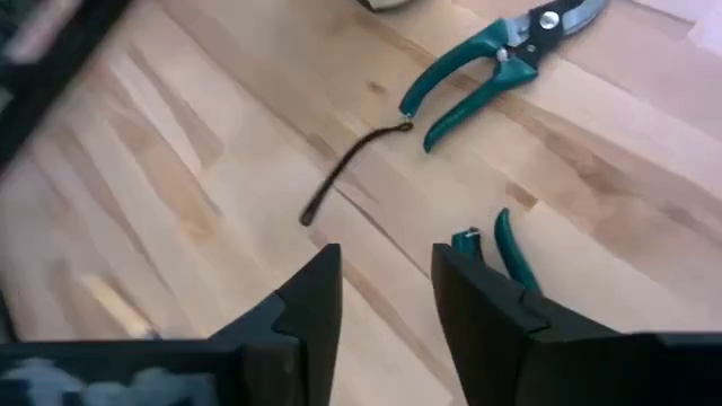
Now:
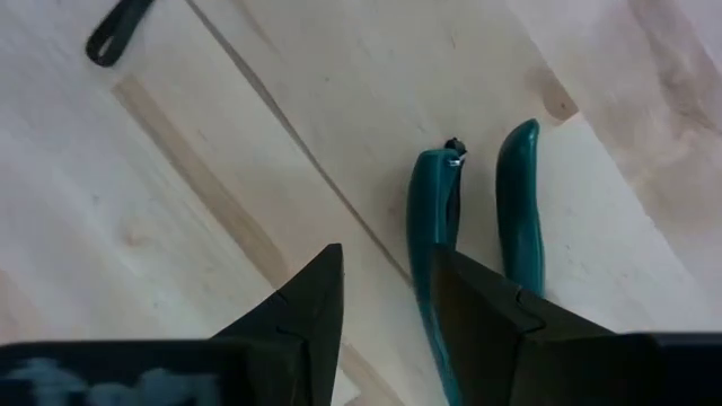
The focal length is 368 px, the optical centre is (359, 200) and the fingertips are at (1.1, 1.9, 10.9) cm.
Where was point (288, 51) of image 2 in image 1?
[385, 202]
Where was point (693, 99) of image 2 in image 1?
[602, 180]
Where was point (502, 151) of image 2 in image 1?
[494, 226]
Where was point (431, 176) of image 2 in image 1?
[459, 243]
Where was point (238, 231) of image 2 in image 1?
[366, 294]
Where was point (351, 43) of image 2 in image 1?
[413, 192]
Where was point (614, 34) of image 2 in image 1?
[543, 159]
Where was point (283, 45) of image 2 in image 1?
[382, 200]
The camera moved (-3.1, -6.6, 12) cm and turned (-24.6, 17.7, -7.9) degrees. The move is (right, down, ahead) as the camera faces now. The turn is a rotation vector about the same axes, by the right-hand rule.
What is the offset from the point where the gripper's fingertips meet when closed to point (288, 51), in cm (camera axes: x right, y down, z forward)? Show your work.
Same point in image 1: (385, 202)
Lens distortion: small
Corrected for the turn = (385, 202) rotated by (24.6, -17.7, 7.9) degrees = (276, 26)
Parallax in y = 26 − 51 = -25 px
Pixels from centre = 26 − 200 = -174 px
Depth = (focal length × move down − pixels from centre × move ahead) ÷ parallax = (368 × (-6.6) − (-174) × 12) ÷ (-25) = (-2428.8 − (-2088)) ÷ (-25) = -340.8 ÷ (-25) = 13.6 cm
Right of the camera = (x − centre x) × depth ÷ focal length = (288 − 359) × 13.6 ÷ 368 = -2.6 cm
Down from the camera = (y − centre y) × depth ÷ focal length = (51 − 200) × 13.6 ÷ 368 = -5.5 cm
From the fingertips = (right, down, depth) − fingertips = (-2.6, -5.5, 13.6) − (1.1, 1.9, 10.9) = (-3.7, -7.4, 2.7) cm
Is that point where the fingertips would close? no
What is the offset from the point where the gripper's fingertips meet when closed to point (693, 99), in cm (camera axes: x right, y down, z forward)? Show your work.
Same point in image 1: (602, 180)
Lens distortion: small
Corrected for the turn = (602, 180) rotated by (24.6, -17.7, 7.9) degrees = (488, 49)
Parallax in x = 488 − 693 = -205 px
Pixels from centre = 488 − 359 = 129 px
Depth = (focal length × move right − pixels from centre × move ahead) ÷ parallax = (368 × (-3.1) − 129 × 12) ÷ (-205) = (-1140.8 − 1548) ÷ (-205) = -2688.8 ÷ (-205) = 13.1 cm
Right of the camera ≈ 12.1 cm
Down from the camera ≈ -3.6 cm
From the fingertips = (right, down, depth) − fingertips = (12.1, -3.6, 13.1) − (1.1, 1.9, 10.9) = (11.0, -5.5, 2.2) cm
Is that point where the fingertips would close? no
